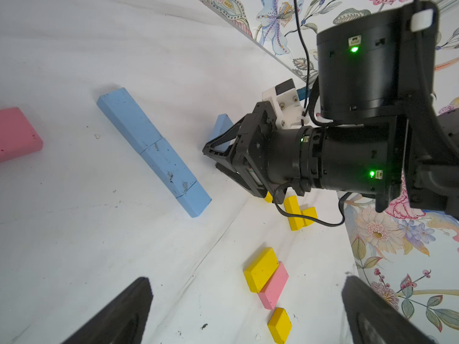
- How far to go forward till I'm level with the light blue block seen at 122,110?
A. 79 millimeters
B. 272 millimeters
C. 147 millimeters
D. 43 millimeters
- C
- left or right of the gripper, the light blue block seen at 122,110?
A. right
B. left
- B
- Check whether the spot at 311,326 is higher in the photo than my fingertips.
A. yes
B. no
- B
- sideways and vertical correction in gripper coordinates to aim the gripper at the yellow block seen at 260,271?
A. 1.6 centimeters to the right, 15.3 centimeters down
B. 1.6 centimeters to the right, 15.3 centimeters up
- A
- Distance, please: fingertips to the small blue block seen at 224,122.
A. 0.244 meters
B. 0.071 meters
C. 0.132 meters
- A
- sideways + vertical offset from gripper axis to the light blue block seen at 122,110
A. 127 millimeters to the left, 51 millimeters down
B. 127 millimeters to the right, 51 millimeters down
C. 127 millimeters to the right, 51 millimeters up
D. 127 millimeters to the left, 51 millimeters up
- D
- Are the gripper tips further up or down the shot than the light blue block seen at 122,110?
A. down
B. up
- A
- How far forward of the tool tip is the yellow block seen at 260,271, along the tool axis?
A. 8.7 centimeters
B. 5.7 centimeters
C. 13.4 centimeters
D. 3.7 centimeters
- C
